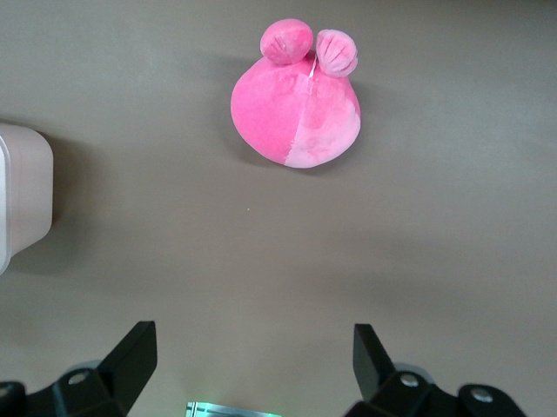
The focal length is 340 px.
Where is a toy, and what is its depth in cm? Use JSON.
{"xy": [297, 109], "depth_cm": 41.6}
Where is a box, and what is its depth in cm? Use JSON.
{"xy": [21, 200], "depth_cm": 46.8}
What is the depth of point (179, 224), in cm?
59.3
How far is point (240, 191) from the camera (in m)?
0.581
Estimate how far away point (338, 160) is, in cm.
57.1
